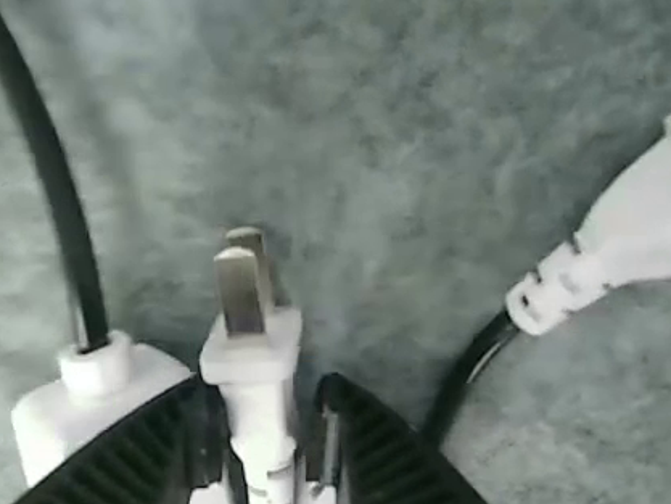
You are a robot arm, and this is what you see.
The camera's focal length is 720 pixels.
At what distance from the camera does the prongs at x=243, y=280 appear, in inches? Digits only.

4.2

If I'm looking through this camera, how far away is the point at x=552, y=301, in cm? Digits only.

12.3

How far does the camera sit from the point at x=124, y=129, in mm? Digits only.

118

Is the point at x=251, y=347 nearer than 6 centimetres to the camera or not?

Nope.

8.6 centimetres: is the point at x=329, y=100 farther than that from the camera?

Yep.

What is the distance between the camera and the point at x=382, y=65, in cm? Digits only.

11.6

